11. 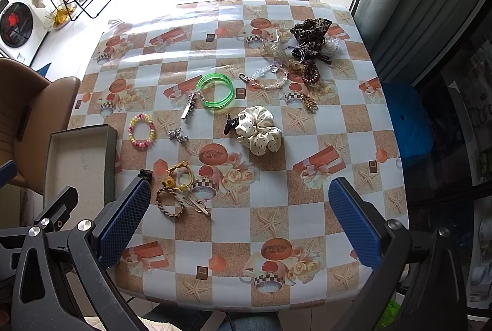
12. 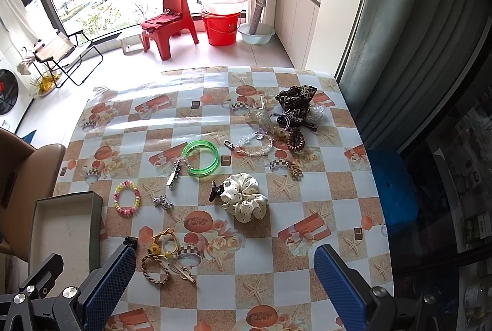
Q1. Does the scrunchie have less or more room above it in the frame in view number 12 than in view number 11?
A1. More

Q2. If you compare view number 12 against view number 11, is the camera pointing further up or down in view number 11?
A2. Down

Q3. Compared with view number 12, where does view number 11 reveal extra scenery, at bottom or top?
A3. Bottom

